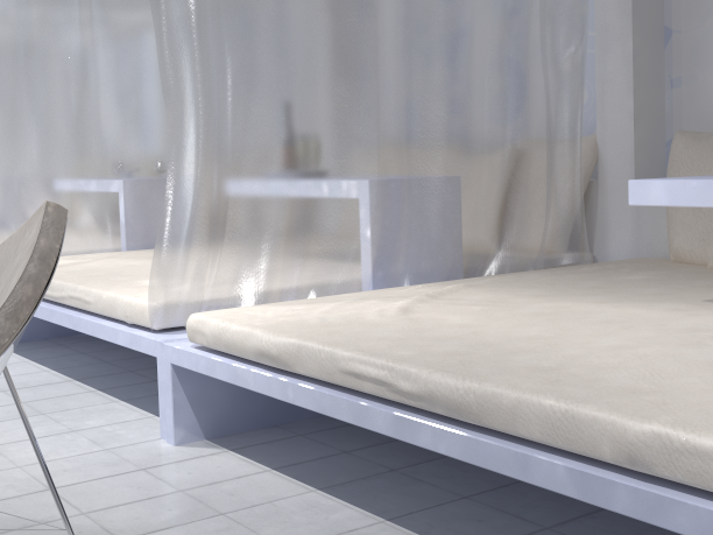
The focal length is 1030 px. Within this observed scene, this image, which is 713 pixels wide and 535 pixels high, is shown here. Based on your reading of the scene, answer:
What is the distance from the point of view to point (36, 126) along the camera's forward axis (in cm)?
504

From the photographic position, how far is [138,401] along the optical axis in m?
3.68

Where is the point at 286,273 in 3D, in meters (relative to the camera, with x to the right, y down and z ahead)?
(-0.22, 0.02, 3.29)

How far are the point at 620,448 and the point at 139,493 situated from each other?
4.67 ft

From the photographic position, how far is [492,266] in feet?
12.7

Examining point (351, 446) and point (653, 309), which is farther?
point (351, 446)

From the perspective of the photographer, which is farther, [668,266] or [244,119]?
[668,266]

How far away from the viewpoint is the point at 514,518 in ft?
7.74

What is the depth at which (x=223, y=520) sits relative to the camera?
2.43 meters

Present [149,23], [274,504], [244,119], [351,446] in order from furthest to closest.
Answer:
[149,23]
[244,119]
[351,446]
[274,504]

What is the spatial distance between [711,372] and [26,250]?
1326mm

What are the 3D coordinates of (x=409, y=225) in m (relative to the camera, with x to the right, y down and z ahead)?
(0.19, -0.15, 3.64)

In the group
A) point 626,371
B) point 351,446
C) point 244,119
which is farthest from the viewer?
point 244,119

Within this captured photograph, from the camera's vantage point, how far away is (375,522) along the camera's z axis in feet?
7.78

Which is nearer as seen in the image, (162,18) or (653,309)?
(653,309)

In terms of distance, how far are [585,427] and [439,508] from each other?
0.81 metres

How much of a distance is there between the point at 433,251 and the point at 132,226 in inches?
86.3

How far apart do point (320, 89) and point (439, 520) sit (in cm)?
155

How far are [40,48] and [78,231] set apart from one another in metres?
0.91

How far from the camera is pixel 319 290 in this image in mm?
3415

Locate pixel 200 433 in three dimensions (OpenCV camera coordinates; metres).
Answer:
(-0.46, 0.49, 3.13)

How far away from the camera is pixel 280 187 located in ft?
10.7

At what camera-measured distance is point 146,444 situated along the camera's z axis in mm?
3114
